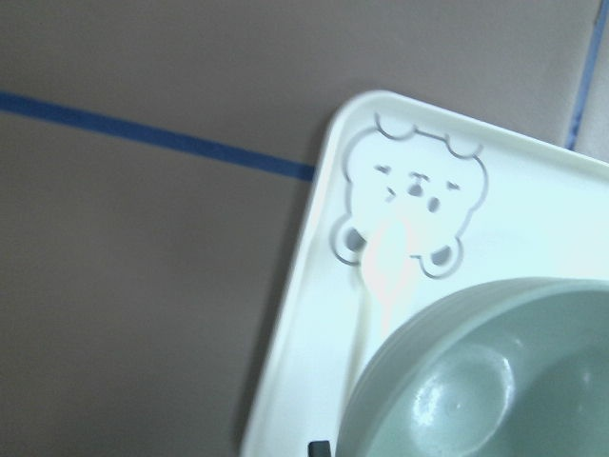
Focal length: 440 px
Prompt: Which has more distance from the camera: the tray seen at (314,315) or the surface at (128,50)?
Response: the tray seen at (314,315)

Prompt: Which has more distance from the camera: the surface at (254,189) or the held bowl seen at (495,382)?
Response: the surface at (254,189)

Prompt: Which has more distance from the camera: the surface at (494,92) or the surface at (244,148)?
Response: the surface at (494,92)

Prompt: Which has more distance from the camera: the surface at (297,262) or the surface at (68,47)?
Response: the surface at (297,262)

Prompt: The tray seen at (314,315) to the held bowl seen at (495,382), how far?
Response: roughly 4.7 in

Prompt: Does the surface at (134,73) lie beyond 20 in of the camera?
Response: no

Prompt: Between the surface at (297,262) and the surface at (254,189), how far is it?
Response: roughly 2.0 in

